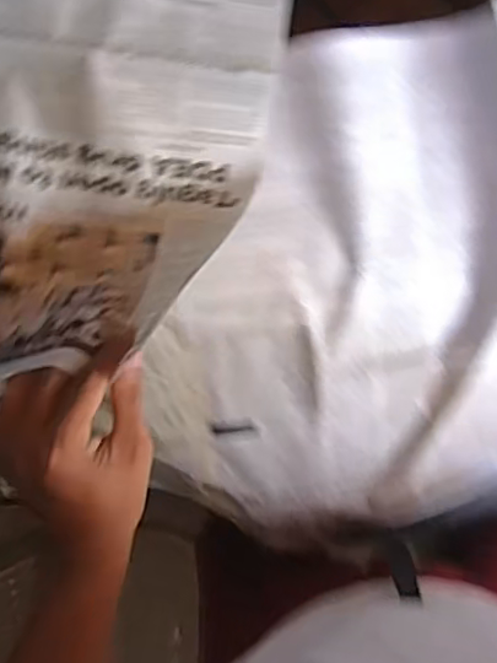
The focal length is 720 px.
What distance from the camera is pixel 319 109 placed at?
557mm

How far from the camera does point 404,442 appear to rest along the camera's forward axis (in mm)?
649

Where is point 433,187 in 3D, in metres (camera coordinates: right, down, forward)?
(0.154, -0.122, 0.591)

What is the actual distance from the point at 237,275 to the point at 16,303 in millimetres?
173

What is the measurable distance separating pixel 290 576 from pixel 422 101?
70.2cm

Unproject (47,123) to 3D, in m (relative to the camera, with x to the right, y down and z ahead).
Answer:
(-0.152, -0.158, 0.521)

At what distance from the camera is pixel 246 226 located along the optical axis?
22.37 inches

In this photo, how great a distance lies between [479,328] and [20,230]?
1.257 ft

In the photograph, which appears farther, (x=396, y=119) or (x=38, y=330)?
(x=396, y=119)

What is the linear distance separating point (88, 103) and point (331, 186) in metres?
0.202

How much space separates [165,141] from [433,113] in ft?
0.740

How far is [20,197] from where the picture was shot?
528 millimetres

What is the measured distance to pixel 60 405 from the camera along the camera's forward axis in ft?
1.509

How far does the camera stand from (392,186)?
58.6 centimetres

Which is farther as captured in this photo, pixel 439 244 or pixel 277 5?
pixel 439 244

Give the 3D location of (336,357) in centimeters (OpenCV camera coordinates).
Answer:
(7.3, 1.9, 60.7)

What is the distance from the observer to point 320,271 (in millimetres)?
585

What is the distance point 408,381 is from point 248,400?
137 millimetres

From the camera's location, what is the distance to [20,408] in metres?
0.464

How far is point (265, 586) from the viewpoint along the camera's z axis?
3.431ft
